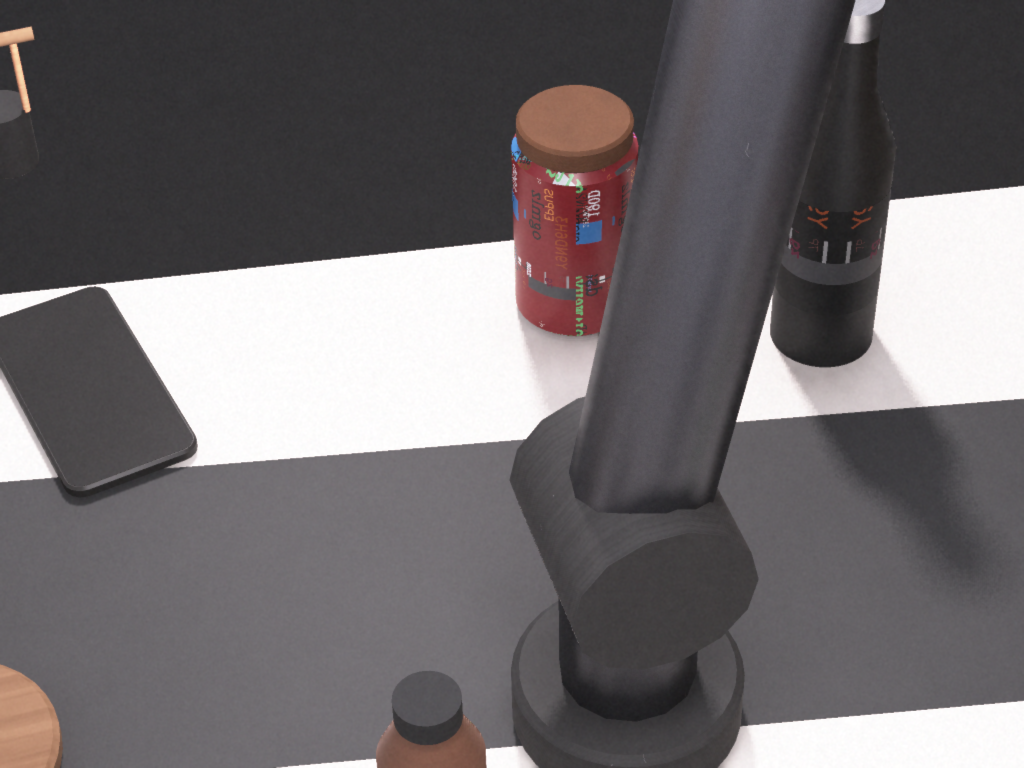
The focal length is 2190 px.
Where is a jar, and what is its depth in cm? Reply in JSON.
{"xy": [570, 204], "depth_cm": 121.0}
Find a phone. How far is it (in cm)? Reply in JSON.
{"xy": [91, 392], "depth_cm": 124.7}
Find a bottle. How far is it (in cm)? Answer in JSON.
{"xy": [840, 214], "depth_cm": 118.4}
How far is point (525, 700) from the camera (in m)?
1.048
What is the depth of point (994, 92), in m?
2.857
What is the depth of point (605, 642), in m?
0.966
